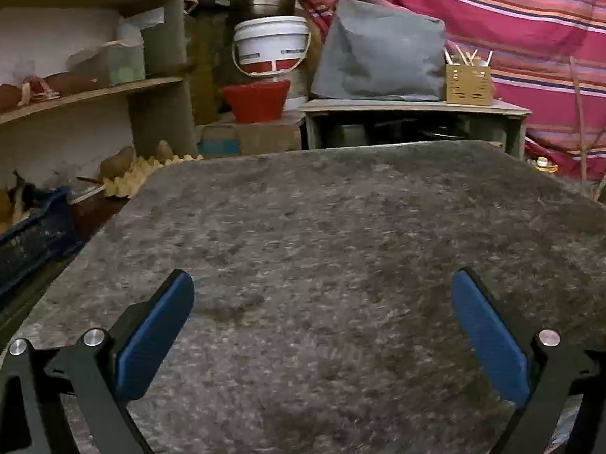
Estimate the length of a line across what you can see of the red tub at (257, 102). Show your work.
True span: about 19.2 cm
Opposite edges: (228, 104), (286, 100)
Span in pixels = sqrt((286 - 228)^2 + (104 - 100)^2) = 58 px
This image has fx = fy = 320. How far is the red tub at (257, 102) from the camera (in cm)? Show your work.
Depth = focal length * true span / span in pixels = 320 * 19.2 / 58 = 105.9 cm
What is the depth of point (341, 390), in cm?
16.3
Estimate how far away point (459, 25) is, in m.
1.122
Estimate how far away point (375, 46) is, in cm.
98.0
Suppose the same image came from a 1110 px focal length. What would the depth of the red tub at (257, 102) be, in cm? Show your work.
Depth = focal length * true span / span in pixels = 1110 * 19.2 / 58 = 367.4 cm
